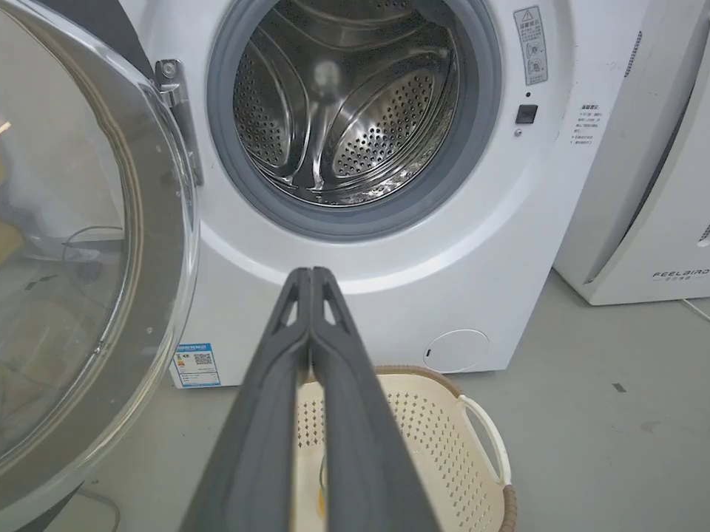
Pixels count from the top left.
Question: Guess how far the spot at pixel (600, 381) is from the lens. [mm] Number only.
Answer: 723

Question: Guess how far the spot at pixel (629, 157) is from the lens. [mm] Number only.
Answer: 739

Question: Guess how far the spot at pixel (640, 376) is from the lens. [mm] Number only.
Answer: 738

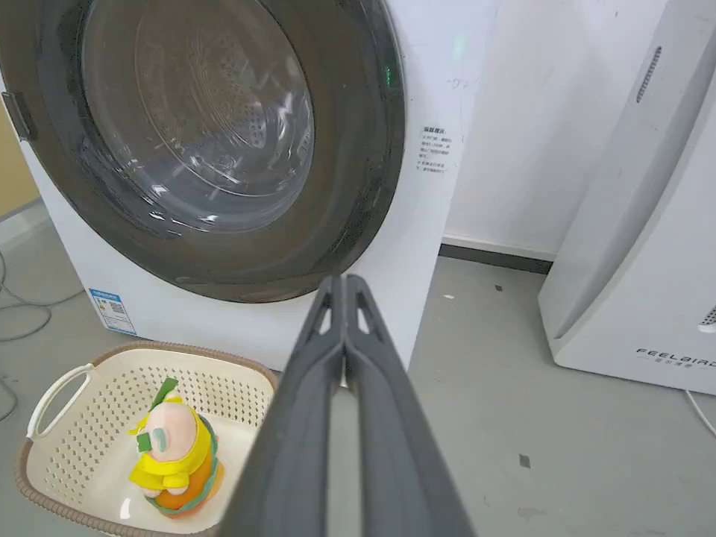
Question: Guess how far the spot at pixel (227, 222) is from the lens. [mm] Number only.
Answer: 500

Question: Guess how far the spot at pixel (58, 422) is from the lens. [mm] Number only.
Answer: 453

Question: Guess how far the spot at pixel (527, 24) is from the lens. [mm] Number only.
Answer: 695

